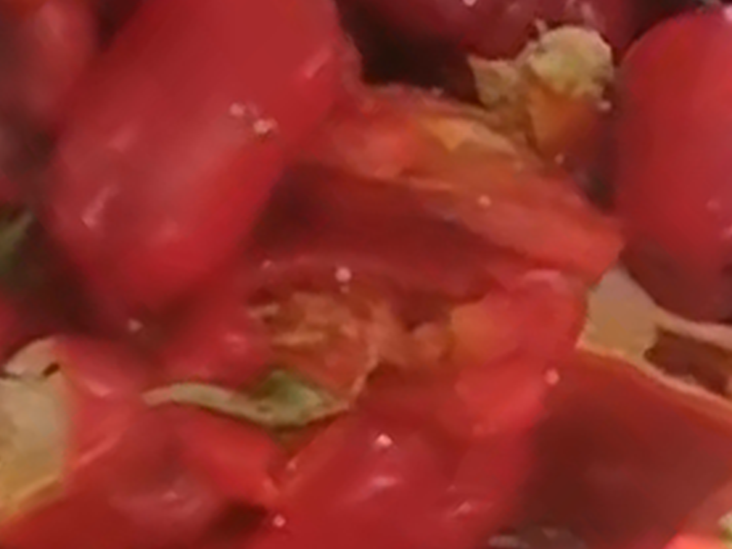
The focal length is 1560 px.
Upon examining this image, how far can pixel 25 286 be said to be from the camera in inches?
20.60

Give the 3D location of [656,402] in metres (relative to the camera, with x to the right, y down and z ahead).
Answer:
(0.093, 0.041, 0.506)

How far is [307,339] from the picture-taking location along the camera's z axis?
1.579ft

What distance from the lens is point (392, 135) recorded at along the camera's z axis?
1.652 feet

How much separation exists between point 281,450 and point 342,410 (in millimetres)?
23

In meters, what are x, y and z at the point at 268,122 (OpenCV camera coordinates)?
(-0.030, -0.046, 0.478)

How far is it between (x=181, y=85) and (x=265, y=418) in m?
0.104

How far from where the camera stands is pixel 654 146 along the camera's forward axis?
511 mm

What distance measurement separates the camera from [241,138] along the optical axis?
18.61 inches

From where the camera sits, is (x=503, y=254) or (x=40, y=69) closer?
(x=503, y=254)

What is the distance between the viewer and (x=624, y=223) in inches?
20.27

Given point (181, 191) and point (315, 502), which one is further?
point (315, 502)

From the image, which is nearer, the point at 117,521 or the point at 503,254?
the point at 503,254

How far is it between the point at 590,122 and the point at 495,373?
5.96 inches

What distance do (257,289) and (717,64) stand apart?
0.163 meters

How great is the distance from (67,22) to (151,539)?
0.176 meters

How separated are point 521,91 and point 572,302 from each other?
14.8 centimetres

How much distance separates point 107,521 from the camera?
52.4 centimetres

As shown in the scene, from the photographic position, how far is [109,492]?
20.10 inches

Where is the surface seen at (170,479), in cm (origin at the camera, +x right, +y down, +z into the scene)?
(-6.4, 6.7, 50.6)

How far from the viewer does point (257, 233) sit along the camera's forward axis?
49.0 centimetres
